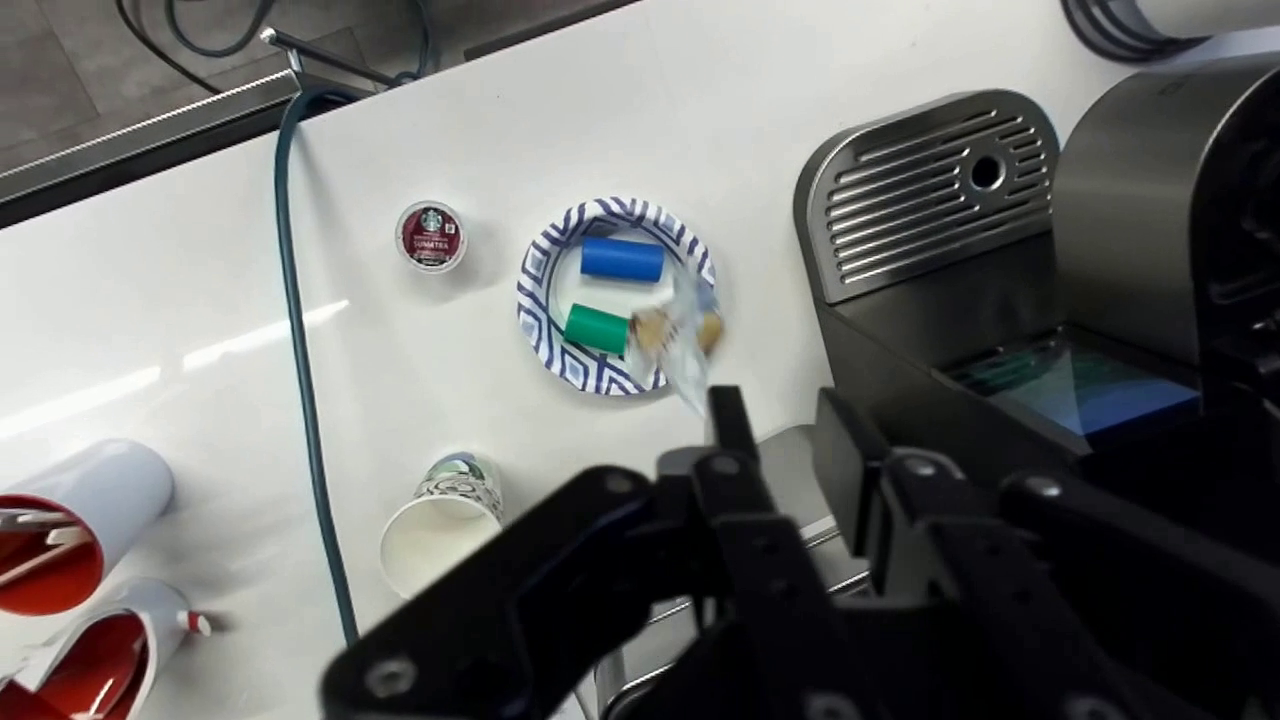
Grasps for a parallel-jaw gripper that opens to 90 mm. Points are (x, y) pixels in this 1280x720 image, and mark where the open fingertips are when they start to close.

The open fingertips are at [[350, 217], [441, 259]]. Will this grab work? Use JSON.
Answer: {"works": false, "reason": "finger_hits_object"}

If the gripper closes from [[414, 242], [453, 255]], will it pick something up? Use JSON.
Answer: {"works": false, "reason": "too_narrow"}

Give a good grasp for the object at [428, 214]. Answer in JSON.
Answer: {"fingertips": [[407, 191], [468, 272]]}

